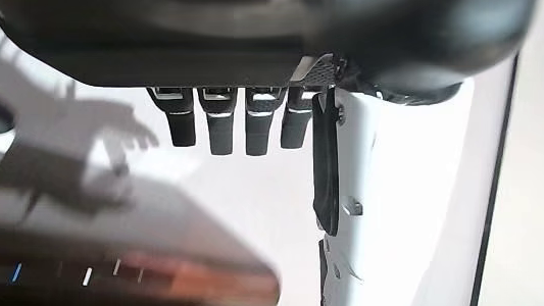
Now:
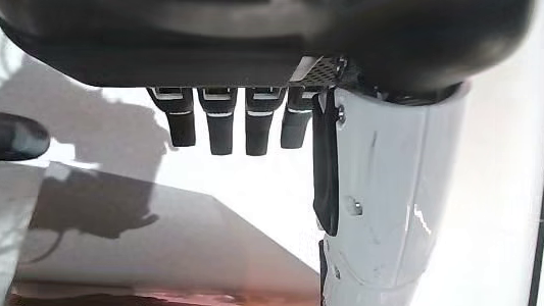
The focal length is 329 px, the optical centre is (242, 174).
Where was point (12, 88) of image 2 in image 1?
out of view
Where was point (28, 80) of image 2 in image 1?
out of view
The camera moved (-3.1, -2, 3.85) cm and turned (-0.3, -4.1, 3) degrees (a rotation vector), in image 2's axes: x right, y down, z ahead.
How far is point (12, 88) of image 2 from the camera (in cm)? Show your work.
Same point in image 1: out of view, so can't triangulate
Estimated depth ≈ 46.7 cm
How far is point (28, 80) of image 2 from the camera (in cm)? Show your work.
Same point in image 1: out of view, so can't triangulate
Estimated depth ≈ 47.6 cm
